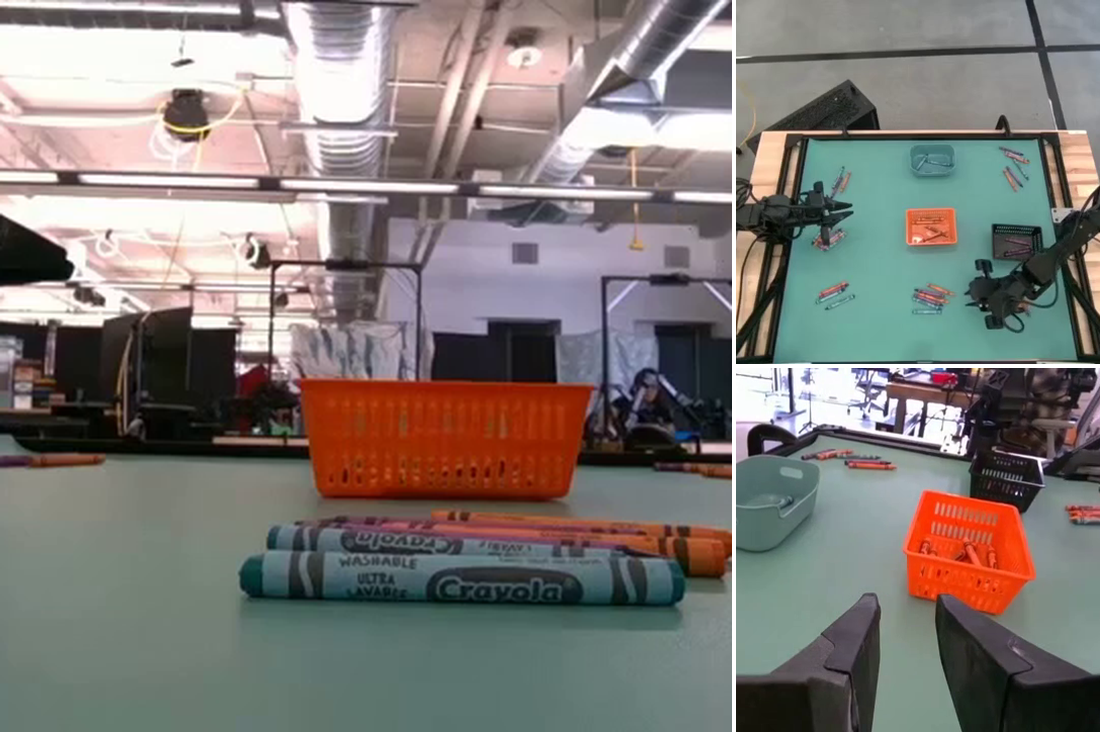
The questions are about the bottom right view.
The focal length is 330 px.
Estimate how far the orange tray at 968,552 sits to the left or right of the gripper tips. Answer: 0.096 meters to the right
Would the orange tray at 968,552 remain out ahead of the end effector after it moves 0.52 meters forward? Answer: no
